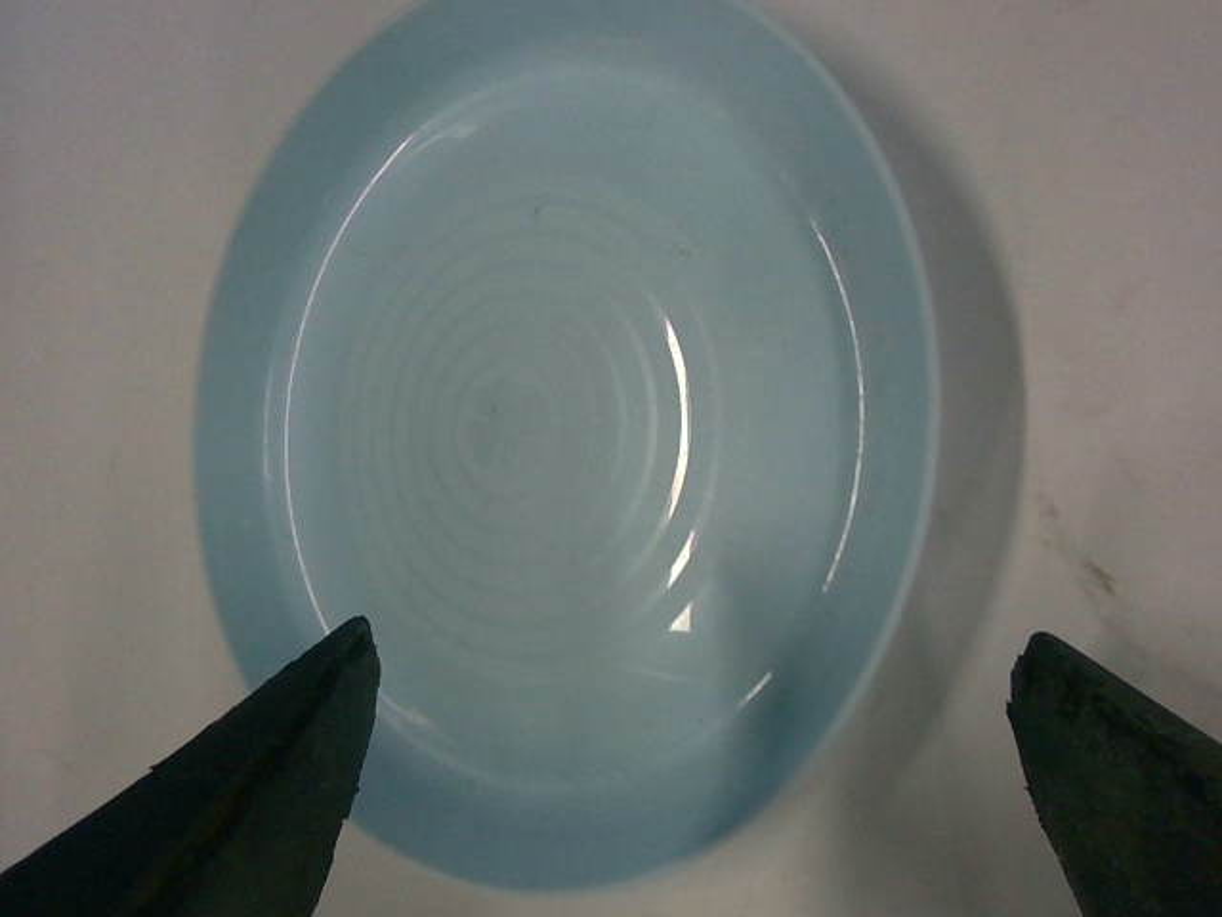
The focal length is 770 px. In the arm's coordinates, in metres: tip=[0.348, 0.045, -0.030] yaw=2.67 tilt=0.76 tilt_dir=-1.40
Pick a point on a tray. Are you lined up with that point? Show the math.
Tray: pixel (575, 423)
Where the gripper would land if lowered straight down: (798, 616)
Gap right in the picture ≈ -0.049 m
Gap up in the picture ≈ 0.038 m
Picture right, in the arm's axes = (cos(yaw), sin(yaw)) = (cos(2.67), sin(2.67)) = (-0.891, 0.454)
Picture up, in the arm's axes = (-sin(yaw), cos(yaw)) = (-0.454, -0.891)
Move = gap right × picture right + gap up × picture up = -0.049 × (-0.891, 0.454) + 0.038 × (-0.454, -0.891) = (0.026, -0.056) m
New position = tip + move = (0.348, 0.045) + (0.026, -0.056) = (0.374, -0.011) m
Distance to move = √(0.026² + (-0.056)²) = 0.062 m
Lined up (within 0.02 m)? 0.062 ≥ 0.02, so no
